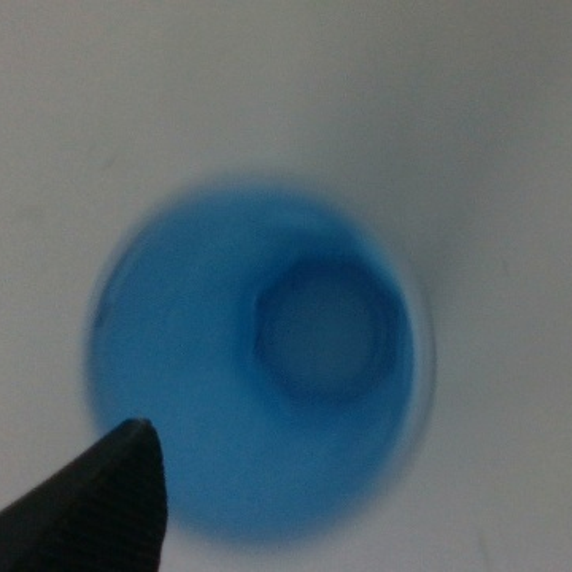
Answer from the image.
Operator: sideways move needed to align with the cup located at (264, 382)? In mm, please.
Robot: Roughly 29 mm left for the cup located at (264, 382).
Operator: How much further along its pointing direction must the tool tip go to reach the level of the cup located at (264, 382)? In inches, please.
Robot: About 3.7 in along the axis.
